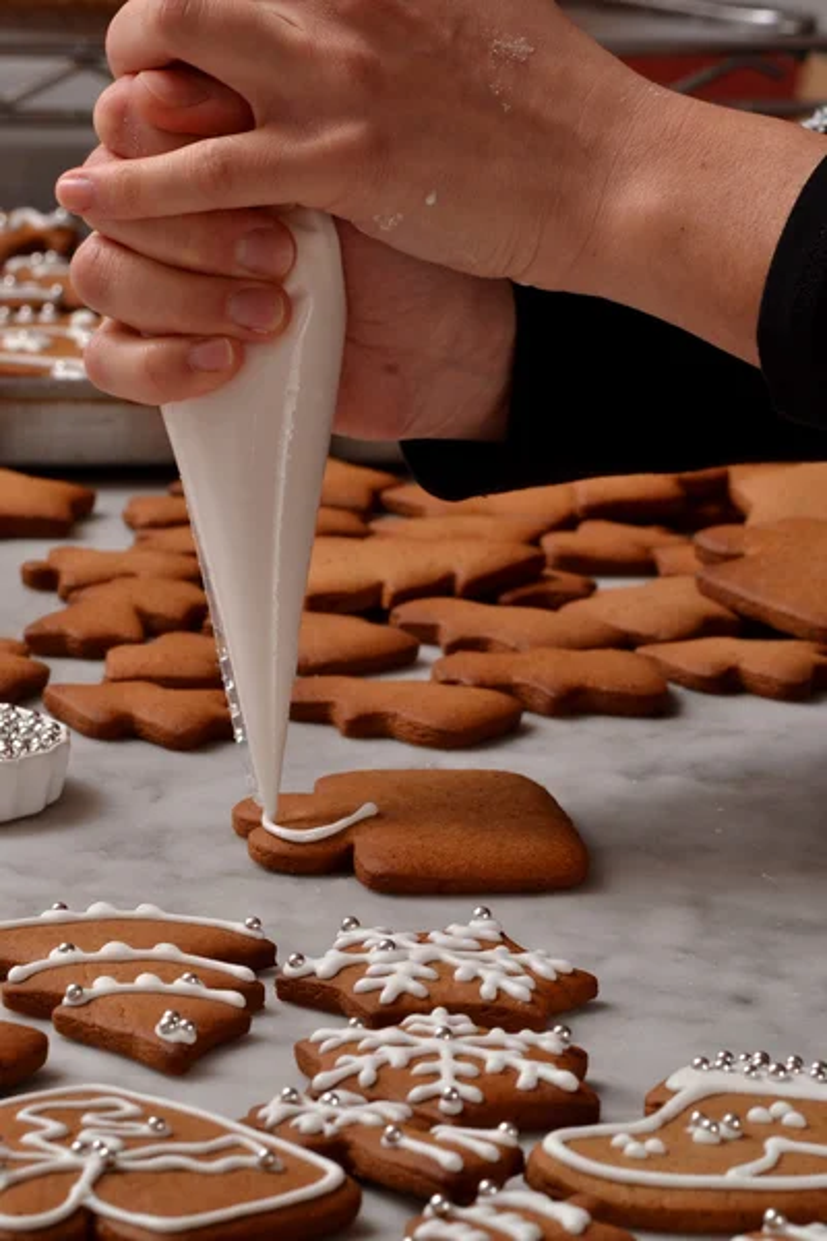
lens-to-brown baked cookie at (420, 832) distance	85.9 centimeters
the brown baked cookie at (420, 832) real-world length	9.2 centimeters
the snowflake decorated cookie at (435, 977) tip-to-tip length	7.6 centimeters
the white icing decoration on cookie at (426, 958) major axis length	6.9 centimeters
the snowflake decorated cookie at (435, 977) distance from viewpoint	77.9 centimeters
